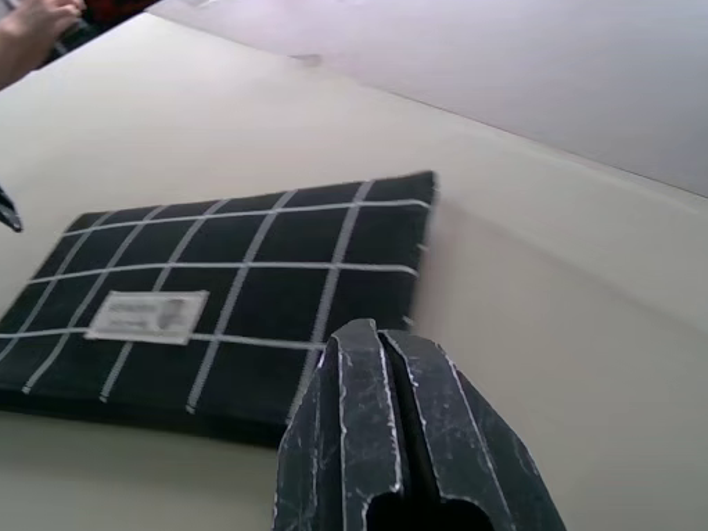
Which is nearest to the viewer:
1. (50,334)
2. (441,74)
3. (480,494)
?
(480,494)

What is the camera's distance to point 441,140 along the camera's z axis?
26.3cm

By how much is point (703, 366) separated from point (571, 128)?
12.8cm

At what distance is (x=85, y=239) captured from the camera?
29.4cm

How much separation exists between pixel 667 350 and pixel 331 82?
0.26 m

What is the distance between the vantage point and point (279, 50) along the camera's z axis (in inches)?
16.81

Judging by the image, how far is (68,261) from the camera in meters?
0.28

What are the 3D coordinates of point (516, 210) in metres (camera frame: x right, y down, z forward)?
(0.063, -0.021, 0.215)

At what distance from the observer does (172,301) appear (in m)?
0.22

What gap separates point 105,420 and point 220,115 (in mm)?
238

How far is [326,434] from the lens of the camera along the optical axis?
63mm

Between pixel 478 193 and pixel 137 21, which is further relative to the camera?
pixel 137 21

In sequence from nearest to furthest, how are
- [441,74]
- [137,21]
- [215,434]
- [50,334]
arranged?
[215,434]
[50,334]
[441,74]
[137,21]

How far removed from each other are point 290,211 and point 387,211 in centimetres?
4.4

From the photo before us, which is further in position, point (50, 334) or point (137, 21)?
point (137, 21)

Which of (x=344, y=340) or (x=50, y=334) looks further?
(x=50, y=334)

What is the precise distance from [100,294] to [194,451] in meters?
0.11

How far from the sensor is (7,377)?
229 millimetres

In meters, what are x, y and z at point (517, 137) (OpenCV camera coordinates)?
(0.073, -0.057, 0.249)

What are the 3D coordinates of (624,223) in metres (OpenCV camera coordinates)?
(0.096, -0.015, 0.197)

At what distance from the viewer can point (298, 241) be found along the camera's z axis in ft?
0.72

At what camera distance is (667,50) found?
26.4cm

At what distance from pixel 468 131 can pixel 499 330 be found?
12.1 cm
